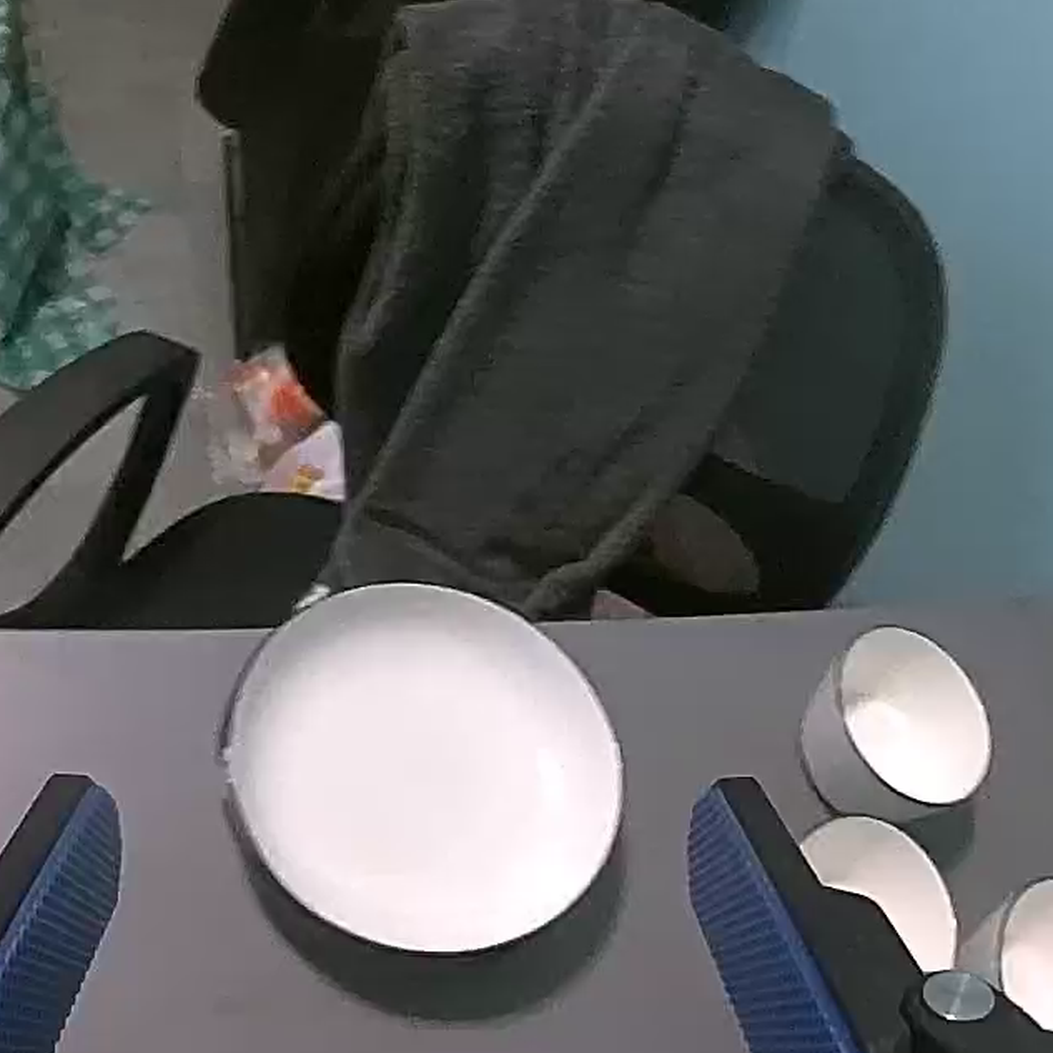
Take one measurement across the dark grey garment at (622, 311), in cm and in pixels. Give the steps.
Physical size ≈ 25.4 cm
Endpoints: (365, 270), (763, 335)
Size in the image = √((763 - 365)² + (335 - 270)²) = 403 px
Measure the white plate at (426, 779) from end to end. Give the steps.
Physical size ≈ 16.8 cm
Endpoints: (243, 679), (604, 859)
Size in the image = √((604 - 243)² + (859 - 679)²) = 403 px
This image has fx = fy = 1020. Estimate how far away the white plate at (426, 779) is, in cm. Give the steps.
Distance = focal length · physical size / size in the image = 1020 · 16.8 / 403 = 42.5 cm
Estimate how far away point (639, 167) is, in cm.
56.6
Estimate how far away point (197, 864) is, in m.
0.401
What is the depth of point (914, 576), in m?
0.828
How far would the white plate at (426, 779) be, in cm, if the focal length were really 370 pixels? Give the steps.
Distance = focal length · physical size / size in the image = 370 · 16.8 / 403 = 15.4 cm
